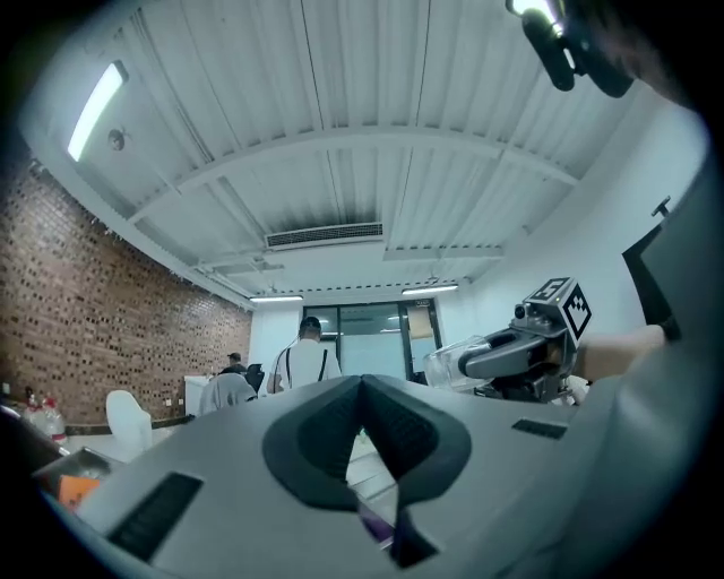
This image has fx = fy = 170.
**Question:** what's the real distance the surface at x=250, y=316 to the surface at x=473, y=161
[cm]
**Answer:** 700.1 cm

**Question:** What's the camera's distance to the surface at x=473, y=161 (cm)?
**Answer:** 161.9 cm

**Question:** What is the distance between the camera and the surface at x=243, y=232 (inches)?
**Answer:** 99.5 in

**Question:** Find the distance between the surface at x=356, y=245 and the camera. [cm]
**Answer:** 240.4 cm

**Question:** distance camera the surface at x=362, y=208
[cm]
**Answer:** 237.3 cm

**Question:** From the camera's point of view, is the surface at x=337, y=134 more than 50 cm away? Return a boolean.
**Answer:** True

